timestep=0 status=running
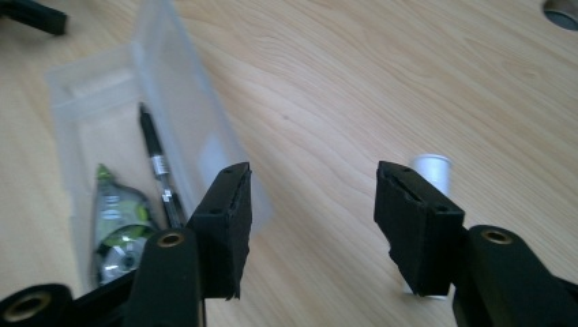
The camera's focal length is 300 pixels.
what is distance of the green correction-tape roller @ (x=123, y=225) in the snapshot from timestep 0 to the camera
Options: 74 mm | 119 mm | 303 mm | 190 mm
190 mm
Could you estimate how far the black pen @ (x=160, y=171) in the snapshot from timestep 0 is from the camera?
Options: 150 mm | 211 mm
211 mm
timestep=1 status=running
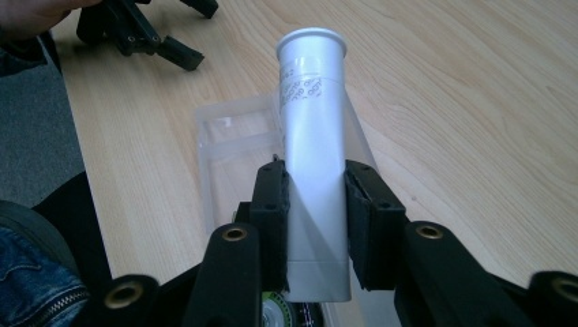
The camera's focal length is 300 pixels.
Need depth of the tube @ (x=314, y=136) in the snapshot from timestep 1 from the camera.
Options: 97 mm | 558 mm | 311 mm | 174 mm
97 mm
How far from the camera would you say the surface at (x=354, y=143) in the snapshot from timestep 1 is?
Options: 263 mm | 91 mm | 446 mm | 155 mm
263 mm
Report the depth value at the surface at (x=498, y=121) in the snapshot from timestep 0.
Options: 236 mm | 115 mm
236 mm
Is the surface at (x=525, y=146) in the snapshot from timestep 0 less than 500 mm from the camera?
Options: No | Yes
Yes
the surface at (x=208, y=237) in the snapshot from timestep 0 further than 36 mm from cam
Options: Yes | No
Yes
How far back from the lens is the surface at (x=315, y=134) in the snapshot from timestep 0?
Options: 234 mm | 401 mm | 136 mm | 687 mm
234 mm
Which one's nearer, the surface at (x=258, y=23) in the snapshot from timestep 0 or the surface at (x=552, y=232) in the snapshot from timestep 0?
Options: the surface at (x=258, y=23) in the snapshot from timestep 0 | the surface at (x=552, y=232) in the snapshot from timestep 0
the surface at (x=552, y=232) in the snapshot from timestep 0
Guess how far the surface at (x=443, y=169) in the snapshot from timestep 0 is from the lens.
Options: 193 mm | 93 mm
193 mm
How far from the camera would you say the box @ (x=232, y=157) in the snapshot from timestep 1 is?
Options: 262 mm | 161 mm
262 mm
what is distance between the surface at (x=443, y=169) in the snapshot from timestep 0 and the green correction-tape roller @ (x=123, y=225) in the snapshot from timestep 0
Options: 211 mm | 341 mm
211 mm
